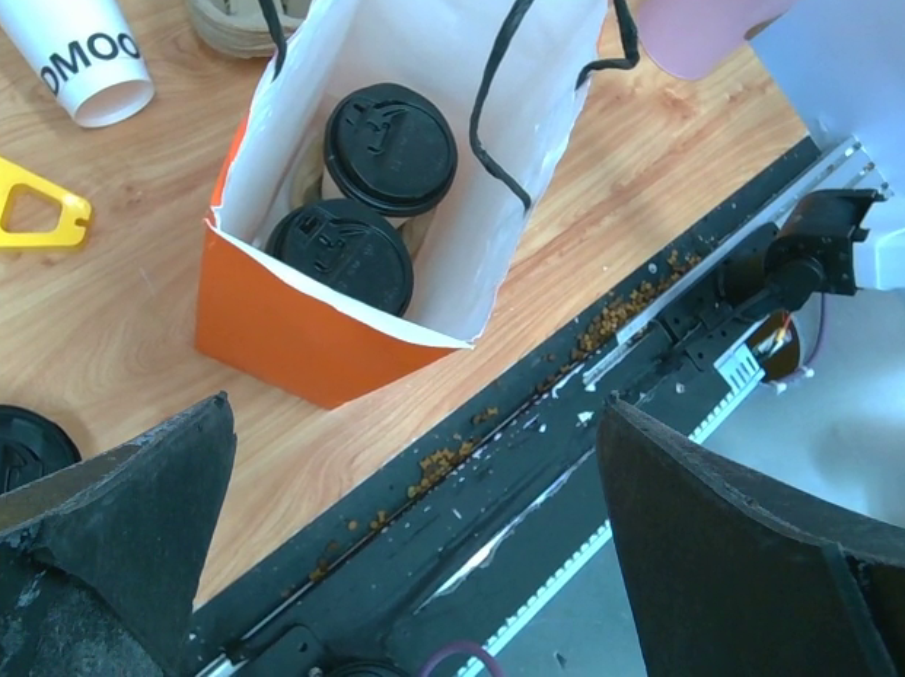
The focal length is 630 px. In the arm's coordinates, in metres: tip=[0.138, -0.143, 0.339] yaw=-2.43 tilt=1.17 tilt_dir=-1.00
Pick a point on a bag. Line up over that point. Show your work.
Bag: at (407, 32)
Going straight down, the gripper lands at: (274, 467)
Offset right in the picture ≈ 0.046 m
Offset up in the picture ≈ 0.256 m
Picture right, in the arm's axes = (cos(yaw), sin(yaw)) = (cos(-2.43), sin(-2.43)) = (-0.757, -0.653)
Picture up, in the arm's axes = (-sin(yaw), cos(yaw)) = (0.653, -0.757)
Move = offset right · picture right + offset up · picture up = 0.046 · (-0.757, -0.653) + 0.256 · (0.653, -0.757) = (0.132, -0.224) m
Target = tip + move = (0.138, -0.143) + (0.132, -0.224) = (0.270, -0.367) m
Distance to move = √(0.132² + (-0.224)²) = 0.260 m
Lined up already (within 0.02 m)? 0.260 ≥ 0.02, so no
